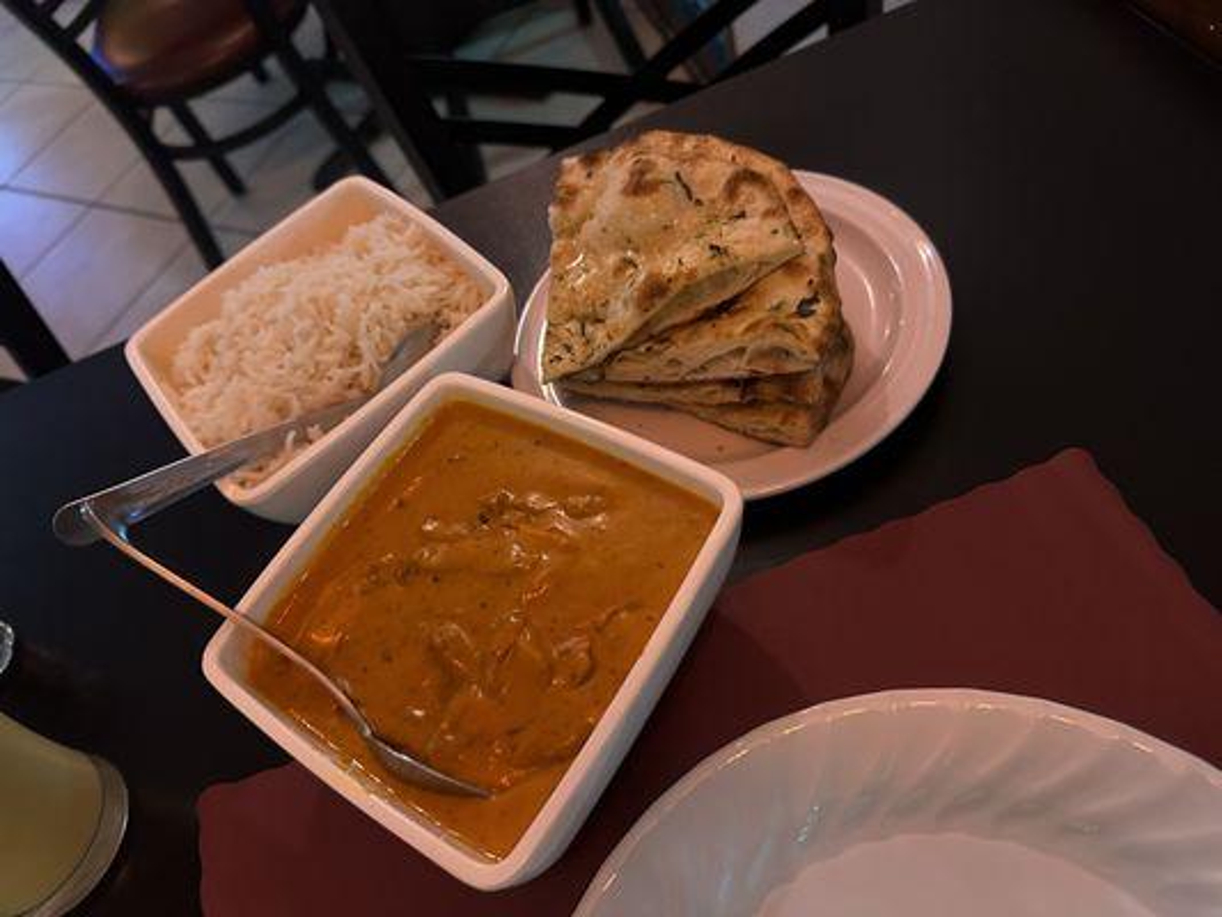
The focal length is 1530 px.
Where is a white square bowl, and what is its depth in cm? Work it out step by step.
Position in the image: (622, 700)
Opposite edges: (315, 773), (723, 475)
Apparent size = √((723 − 315)² + (773 − 475)²) = 505 px
Real size ≈ 15.5 cm
Depth = focal length × real size / apparent size = 1530 × 15.5 / 505 = 47.0 cm
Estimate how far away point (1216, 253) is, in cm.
58.1
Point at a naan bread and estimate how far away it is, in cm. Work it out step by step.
Position in the image: (750, 397)
Opposite edges: (565, 388), (842, 390)
Apparent size = √((842 − 565)² + (390 − 388)²) = 277 px
Real size ≈ 10.3 cm
Depth = focal length × real size / apparent size = 1530 × 10.3 / 277 = 56.9 cm
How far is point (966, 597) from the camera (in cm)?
52.1
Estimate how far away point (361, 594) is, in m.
0.50
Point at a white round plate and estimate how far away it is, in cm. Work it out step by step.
Position in the image: (881, 361)
Opposite edges: (519, 388), (950, 287)
Apparent size = √((950 − 519)² + (388 − 287)²) = 443 px
Real size ≈ 17.0 cm
Depth = focal length × real size / apparent size = 1530 × 17.0 / 443 = 58.7 cm
